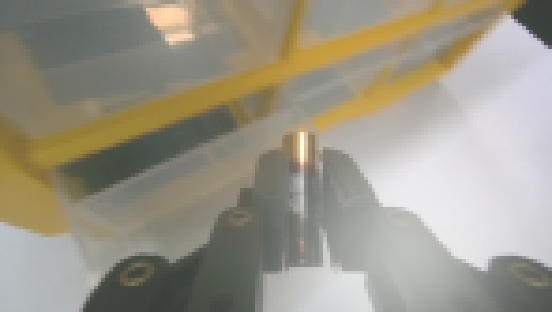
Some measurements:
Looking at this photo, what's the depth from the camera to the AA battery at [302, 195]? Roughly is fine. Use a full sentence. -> The camera sees the AA battery at [302, 195] at a depth of 94 mm.
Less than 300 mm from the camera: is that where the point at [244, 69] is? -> Yep
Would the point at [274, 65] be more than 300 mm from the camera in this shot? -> Nope
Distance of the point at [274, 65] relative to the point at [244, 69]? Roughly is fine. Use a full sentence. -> Going straight from the point at [244, 69] to the point at [274, 65] covers 16 mm.
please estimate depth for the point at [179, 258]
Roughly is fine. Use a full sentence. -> The camera's distance to the point at [179, 258] comes out to 203 mm.
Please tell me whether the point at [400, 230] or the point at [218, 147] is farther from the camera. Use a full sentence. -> Of the point at [400, 230] and the point at [218, 147], the one with the larger depth is the point at [218, 147].
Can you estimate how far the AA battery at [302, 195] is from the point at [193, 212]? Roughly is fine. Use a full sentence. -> Taking depth into account, the point at [193, 212] and the AA battery at [302, 195] are 148 mm apart.
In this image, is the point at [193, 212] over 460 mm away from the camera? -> Nope
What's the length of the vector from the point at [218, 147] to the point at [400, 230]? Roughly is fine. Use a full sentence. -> The distance of the point at [218, 147] from the point at [400, 230] is about 101 mm.
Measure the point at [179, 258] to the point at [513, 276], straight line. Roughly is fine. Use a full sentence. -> The real-world distance between the point at [179, 258] and the point at [513, 276] is approximately 195 mm.
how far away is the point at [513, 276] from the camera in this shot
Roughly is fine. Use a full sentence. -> Along the camera's viewing axis, the point at [513, 276] is 54 mm out.
